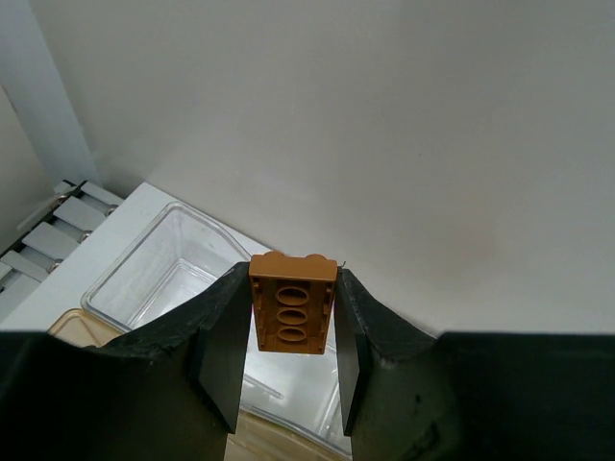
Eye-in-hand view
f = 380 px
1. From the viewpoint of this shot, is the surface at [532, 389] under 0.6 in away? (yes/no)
no
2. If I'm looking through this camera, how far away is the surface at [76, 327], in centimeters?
18.8
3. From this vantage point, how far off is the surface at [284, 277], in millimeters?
132
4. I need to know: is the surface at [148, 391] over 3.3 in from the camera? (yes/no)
no
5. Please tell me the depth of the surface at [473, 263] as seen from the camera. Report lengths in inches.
8.7
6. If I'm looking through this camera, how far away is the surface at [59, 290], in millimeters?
247
